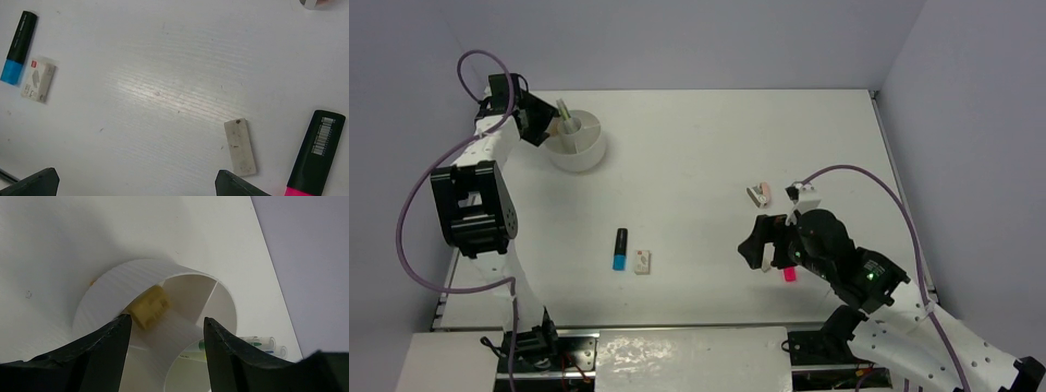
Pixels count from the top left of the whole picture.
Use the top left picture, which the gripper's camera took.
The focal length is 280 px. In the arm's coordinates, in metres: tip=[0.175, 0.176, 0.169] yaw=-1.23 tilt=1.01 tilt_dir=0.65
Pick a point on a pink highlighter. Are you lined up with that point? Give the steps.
Pink highlighter: at (313, 160)
Going straight down, the gripper lands at: (206, 167)
Error right in the picture ≈ 0.095 m
Error up in the picture ≈ 0.009 m
Picture right, in the arm's axes = (cos(yaw), sin(yaw)) = (cos(-1.23), sin(-1.23)) = (0.334, -0.942)
Picture up, in the arm's axes = (-sin(yaw), cos(yaw)) = (0.942, 0.334)
Move = error right · picture right + error up · picture up = 0.095 · (0.334, -0.942) + 0.009 · (0.942, 0.334) = (0.040, -0.086) m
New position = tip + move = (0.175, 0.176) + (0.040, -0.086) = (0.215, 0.090) m
Length of the move = √(0.040² + (-0.086)²) = 0.095 m
Lined up (within 0.02 m)? 0.095 ≥ 0.02, so no
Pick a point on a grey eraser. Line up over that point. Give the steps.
Grey eraser: at (239, 147)
Going straight down, the gripper lands at: (206, 167)
Error right in the picture ≈ 0.035 m
Error up in the picture ≈ 0.020 m
Picture right, in the arm's axes = (cos(yaw), sin(yaw)) = (cos(-1.23), sin(-1.23)) = (0.334, -0.942)
Picture up, in the arm's axes = (-sin(yaw), cos(yaw)) = (0.942, 0.334)
Move = error right · picture right + error up · picture up = 0.035 · (0.334, -0.942) + 0.020 · (0.942, 0.334) = (0.031, -0.026) m
New position = tip + move = (0.175, 0.176) + (0.031, -0.026) = (0.206, 0.150) m
Length of the move = √(0.031² + (-0.026)²) = 0.040 m
Lined up before moving (within 0.02 m)? 0.040 ≥ 0.02, so no
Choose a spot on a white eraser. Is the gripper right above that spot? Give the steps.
White eraser: at (38, 79)
Going straight down, the gripper lands at: (206, 167)
Error right in the picture ≈ -0.217 m
Error up in the picture ≈ 0.112 m
Picture right, in the arm's axes = (cos(yaw), sin(yaw)) = (cos(-1.23), sin(-1.23)) = (0.334, -0.942)
Picture up, in the arm's axes = (-sin(yaw), cos(yaw)) = (0.942, 0.334)
Move = error right · picture right + error up · picture up = -0.217 · (0.334, -0.942) + 0.112 · (0.942, 0.334) = (0.033, 0.242) m
New position = tip + move = (0.175, 0.176) + (0.033, 0.242) = (0.208, 0.418) m
Length of the move = √(0.033² + 0.242²) = 0.244 m
Lined up (within 0.02 m)? 0.244 ≥ 0.02, so no
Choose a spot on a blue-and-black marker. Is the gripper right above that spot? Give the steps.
Blue-and-black marker: at (18, 46)
Going straight down, the gripper lands at: (206, 167)
Error right in the picture ≈ -0.257 m
Error up in the picture ≈ 0.166 m
Picture right, in the arm's axes = (cos(yaw), sin(yaw)) = (cos(-1.23), sin(-1.23)) = (0.334, -0.942)
Picture up, in the arm's axes = (-sin(yaw), cos(yaw)) = (0.942, 0.334)
Move = error right · picture right + error up · picture up = -0.257 · (0.334, -0.942) + 0.166 · (0.942, 0.334) = (0.071, 0.298) m
New position = tip + move = (0.175, 0.176) + (0.071, 0.298) = (0.246, 0.474) m
Length of the move = √(0.071² + 0.298²) = 0.306 m
Lined up (within 0.02 m)? 0.306 ≥ 0.02, so no
